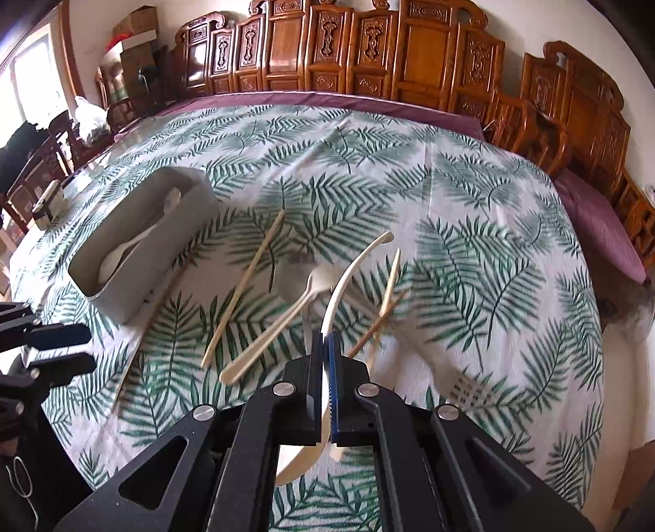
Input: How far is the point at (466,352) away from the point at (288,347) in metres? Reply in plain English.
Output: That's roughly 0.152 m.
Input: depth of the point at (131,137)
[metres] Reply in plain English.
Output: Close to 0.615 m.
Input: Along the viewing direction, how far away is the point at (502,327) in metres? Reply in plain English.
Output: Roughly 0.198 m.
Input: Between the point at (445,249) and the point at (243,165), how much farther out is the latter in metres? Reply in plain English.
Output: My estimate is 0.117 m.
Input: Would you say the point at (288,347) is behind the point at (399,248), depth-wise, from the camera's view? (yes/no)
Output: No
